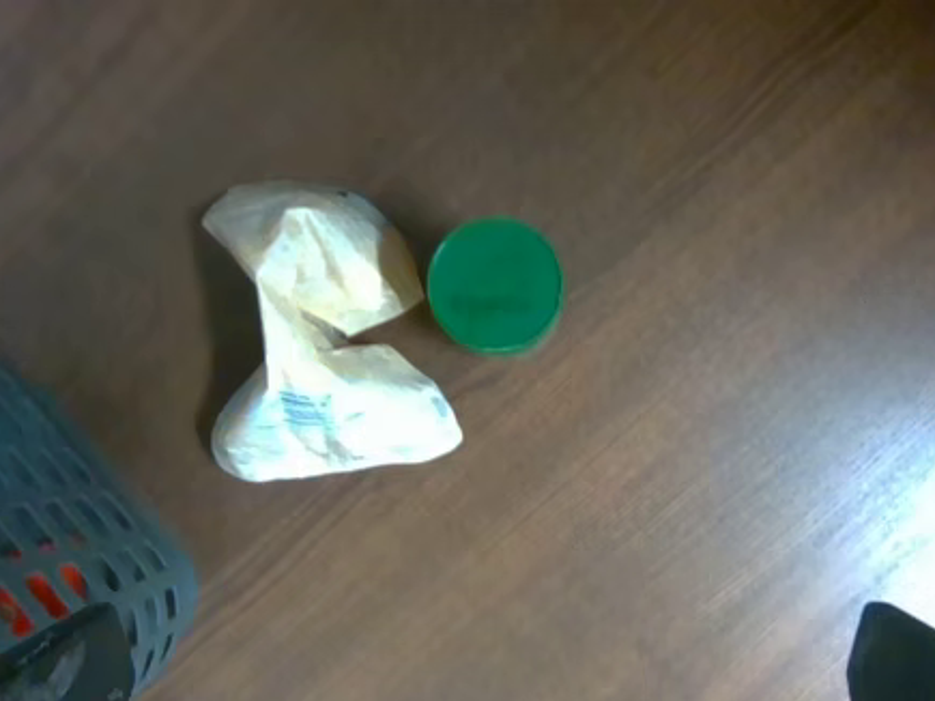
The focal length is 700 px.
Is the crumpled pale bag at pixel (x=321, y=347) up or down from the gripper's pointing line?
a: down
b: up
a
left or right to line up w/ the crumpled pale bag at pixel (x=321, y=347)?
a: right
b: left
b
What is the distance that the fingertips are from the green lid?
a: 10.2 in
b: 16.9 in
a
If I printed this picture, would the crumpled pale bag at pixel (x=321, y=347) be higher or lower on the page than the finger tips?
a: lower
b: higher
b
